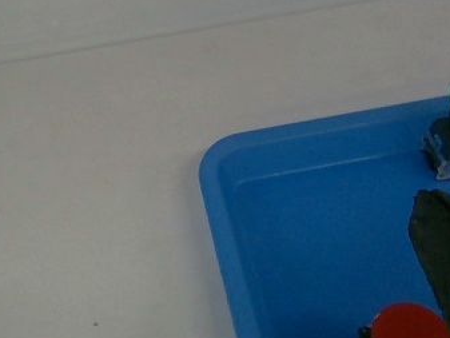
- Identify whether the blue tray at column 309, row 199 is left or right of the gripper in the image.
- Right
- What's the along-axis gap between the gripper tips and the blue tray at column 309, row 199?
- 21.5 centimeters
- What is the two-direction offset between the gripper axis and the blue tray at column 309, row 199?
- 10.7 centimeters to the right, 18.9 centimeters down
